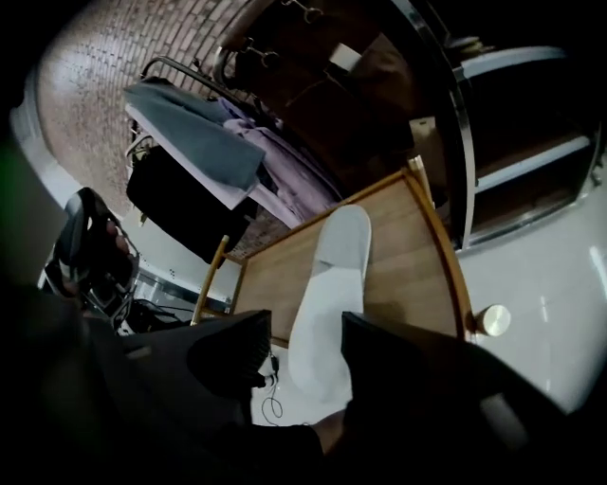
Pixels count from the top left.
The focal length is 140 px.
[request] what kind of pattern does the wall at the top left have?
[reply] it has a brick pattern, with rows of small brownish-grey blocks and lighter lines between them.
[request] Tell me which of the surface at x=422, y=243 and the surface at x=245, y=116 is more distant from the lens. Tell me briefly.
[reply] That's the surface at x=245, y=116.
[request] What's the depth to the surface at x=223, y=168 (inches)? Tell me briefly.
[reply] 11.3 inches from the camera.
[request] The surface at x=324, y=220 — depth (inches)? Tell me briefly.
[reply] Its depth is about 13.1 inches.
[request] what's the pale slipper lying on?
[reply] a light brown wooden surface with a raised edge
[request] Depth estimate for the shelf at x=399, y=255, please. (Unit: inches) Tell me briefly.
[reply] It's 6.5 inches away.
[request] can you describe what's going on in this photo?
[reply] a wide, dark-edged view looks down at a pale slipper on a wooden surface, with the dark gripper fingers on either side of it. grey, lilac and black fabrics hang on a rack by a brick-patterned wall, and there's a dark shelving unit on the right. the floor is pale and shiny, with some cables near the bottom.
